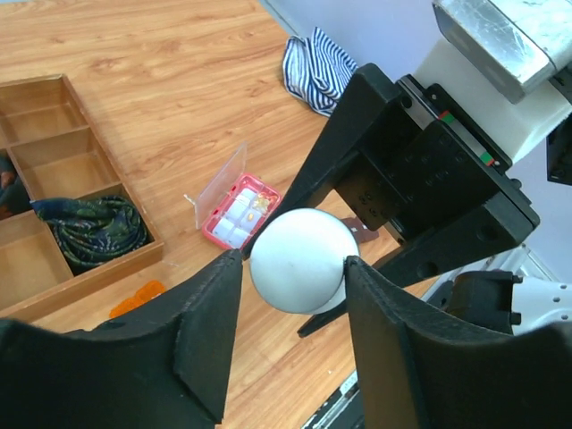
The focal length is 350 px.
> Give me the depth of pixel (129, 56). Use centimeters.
53.7 cm.
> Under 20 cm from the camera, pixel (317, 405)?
No.
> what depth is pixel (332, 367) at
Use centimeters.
41.7 cm.
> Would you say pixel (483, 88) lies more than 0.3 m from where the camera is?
No.
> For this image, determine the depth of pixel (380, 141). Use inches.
7.2 in.
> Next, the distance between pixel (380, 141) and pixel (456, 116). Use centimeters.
4.1 cm.
